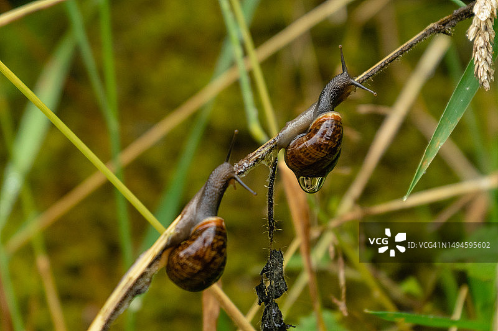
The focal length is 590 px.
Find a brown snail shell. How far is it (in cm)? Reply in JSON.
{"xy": [200, 256], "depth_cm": 13.8}
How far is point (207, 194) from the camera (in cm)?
15.0
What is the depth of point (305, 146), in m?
0.14
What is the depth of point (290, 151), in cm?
14.7
